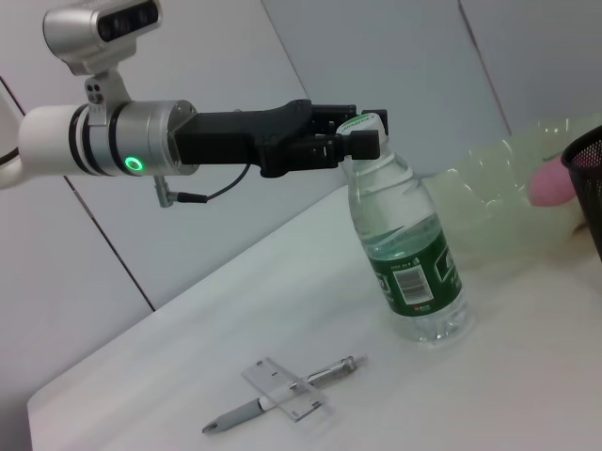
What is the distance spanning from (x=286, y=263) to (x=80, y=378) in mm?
306

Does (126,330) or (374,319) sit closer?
(374,319)

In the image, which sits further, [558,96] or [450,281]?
[558,96]

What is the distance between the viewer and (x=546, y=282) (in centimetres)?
44.6

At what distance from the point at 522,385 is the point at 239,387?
0.866ft

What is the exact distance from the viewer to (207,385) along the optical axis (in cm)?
56.0

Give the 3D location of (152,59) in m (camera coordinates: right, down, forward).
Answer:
(-0.228, -0.248, 0.849)

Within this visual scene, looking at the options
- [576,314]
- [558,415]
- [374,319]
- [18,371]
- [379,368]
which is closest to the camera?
[558,415]

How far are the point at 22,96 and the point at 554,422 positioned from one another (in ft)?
2.45

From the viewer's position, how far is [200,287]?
863 millimetres

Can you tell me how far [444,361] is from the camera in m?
0.42

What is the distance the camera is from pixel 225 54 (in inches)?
35.49

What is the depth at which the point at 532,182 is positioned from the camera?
50.3 cm

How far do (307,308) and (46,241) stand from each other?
411 millimetres

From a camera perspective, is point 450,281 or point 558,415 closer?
point 558,415

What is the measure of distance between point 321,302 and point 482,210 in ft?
0.64

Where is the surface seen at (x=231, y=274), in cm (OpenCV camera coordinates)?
(-11.2, 7.1, 84.6)

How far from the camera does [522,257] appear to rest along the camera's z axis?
49.5cm

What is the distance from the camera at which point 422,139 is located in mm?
788

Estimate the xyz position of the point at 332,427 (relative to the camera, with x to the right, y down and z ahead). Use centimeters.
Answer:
(1.8, 14.3, 40.8)

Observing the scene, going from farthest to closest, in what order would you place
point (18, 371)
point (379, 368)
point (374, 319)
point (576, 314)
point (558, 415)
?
1. point (18, 371)
2. point (374, 319)
3. point (379, 368)
4. point (576, 314)
5. point (558, 415)

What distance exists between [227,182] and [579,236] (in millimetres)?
567

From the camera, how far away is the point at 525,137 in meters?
0.61
